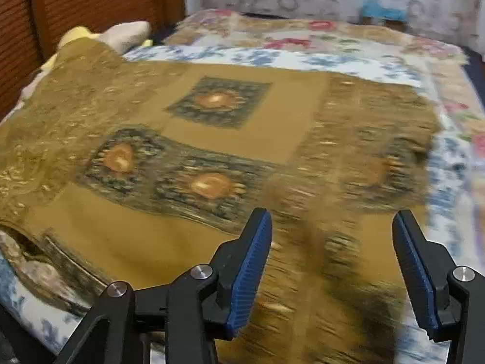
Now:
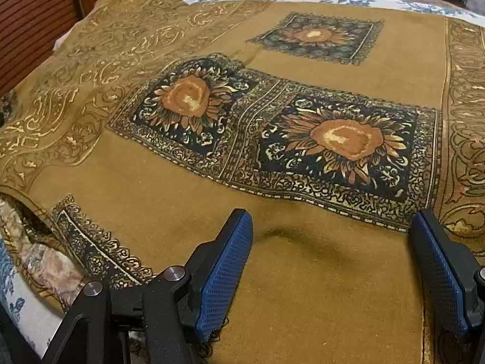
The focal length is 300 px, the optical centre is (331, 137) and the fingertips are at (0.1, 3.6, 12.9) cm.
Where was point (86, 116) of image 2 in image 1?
[54, 170]
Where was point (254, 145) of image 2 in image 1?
[155, 190]
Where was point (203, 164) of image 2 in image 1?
[126, 200]
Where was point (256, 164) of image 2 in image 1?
[153, 199]
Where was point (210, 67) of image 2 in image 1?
[136, 136]
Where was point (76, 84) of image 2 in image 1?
[45, 142]
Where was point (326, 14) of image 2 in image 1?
[230, 77]
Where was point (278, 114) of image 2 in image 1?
[172, 170]
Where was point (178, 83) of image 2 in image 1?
[114, 149]
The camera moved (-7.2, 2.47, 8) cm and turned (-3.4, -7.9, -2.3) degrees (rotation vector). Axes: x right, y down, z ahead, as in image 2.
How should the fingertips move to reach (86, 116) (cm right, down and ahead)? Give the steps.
In image 1: (54, 170)
Lens distortion: too large to triangulate
Estimated depth ≈ 16.5 cm
Right of the camera ≈ -18.0 cm
Down from the camera ≈ -1.6 cm
Offset = (right, down, depth) - fingertips = (-18.0, -1.6, 16.5) - (0.1, 3.6, 12.9) = (-18.1, -5.2, 3.6) cm
Would closing now pinch that exact spot? no
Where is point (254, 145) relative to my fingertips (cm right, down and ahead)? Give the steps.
In image 1: (155, 190)
Lens distortion: too large to triangulate
Estimated depth ≈ 14.9 cm
Right of the camera = (x - centre x) × depth / focal length = (254 - 331) × 14.9 / 300 = -3.8 cm
Down from the camera = (y - centre y) × depth / focal length = (145 - 137) × 14.9 / 300 = 0.4 cm
Offset = (right, down, depth) - fingertips = (-3.8, 0.4, 14.9) - (0.1, 3.6, 12.9) = (-3.9, -3.2, 2.0) cm
Would closing now pinch that exact spot? no
